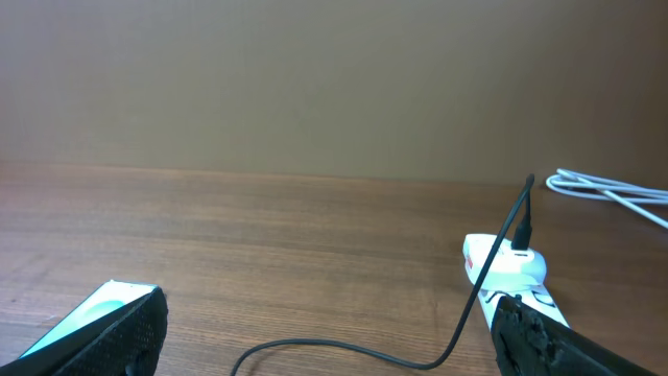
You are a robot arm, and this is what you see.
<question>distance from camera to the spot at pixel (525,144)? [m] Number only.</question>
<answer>0.580</answer>
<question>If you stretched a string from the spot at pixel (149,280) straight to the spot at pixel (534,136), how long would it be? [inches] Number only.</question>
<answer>24.2</answer>
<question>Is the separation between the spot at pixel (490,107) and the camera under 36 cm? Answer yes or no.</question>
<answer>no</answer>
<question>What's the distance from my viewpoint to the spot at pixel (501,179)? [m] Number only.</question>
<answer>0.612</answer>
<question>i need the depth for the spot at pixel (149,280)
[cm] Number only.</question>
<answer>38.0</answer>
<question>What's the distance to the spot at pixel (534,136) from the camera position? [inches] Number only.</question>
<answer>22.5</answer>
